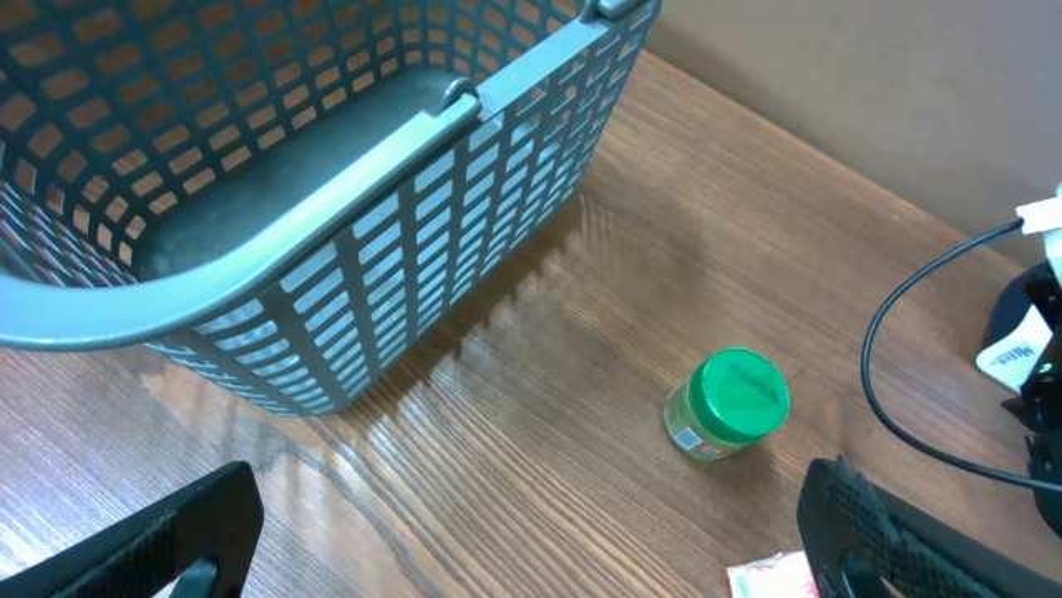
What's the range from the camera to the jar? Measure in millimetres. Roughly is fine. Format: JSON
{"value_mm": 374}
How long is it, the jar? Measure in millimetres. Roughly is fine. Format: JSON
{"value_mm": 95}
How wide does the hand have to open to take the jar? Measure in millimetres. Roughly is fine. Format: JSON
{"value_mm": 60}
